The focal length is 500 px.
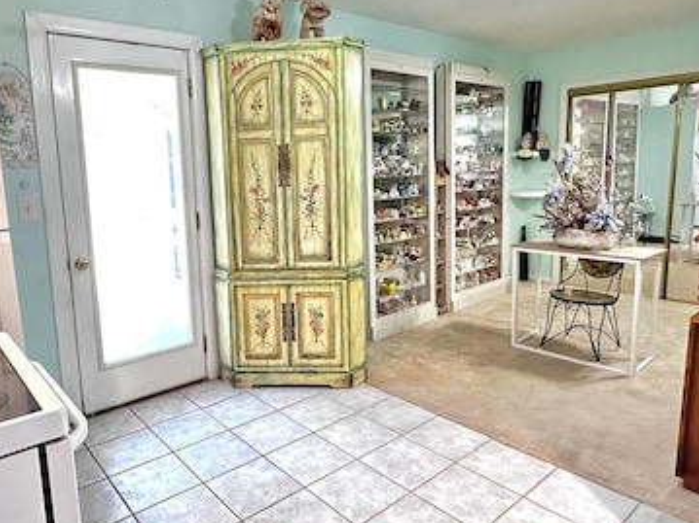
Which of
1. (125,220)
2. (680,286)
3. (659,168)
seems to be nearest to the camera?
(125,220)

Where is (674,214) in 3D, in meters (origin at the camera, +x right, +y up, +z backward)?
(3.17, 0.49, -5.35)

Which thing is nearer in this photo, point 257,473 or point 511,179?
point 257,473

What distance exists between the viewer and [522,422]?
8.78ft

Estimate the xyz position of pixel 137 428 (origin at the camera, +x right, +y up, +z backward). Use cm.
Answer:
(-111, -86, -250)

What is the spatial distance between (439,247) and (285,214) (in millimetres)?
2057

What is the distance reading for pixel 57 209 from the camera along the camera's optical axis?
7.66ft

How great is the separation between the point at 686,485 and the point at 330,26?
3.20m

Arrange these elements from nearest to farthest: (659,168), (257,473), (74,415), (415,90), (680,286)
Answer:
(74,415), (257,473), (415,90), (680,286), (659,168)

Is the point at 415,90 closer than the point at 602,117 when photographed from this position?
Yes

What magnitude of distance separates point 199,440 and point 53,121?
1727mm

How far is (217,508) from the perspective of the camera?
6.36 ft

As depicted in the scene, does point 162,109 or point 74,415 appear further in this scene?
point 162,109

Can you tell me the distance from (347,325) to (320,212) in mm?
683

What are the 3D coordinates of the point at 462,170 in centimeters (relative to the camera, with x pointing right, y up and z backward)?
(100, 86, -473)

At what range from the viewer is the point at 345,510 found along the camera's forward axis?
1.97 metres

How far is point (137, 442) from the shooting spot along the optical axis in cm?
238

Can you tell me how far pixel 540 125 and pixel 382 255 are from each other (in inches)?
97.9

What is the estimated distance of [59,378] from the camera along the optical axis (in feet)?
7.99

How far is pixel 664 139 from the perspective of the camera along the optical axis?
5964 millimetres

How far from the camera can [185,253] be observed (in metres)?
2.88

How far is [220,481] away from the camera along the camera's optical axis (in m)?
2.10

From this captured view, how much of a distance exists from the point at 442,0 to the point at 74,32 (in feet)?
7.72
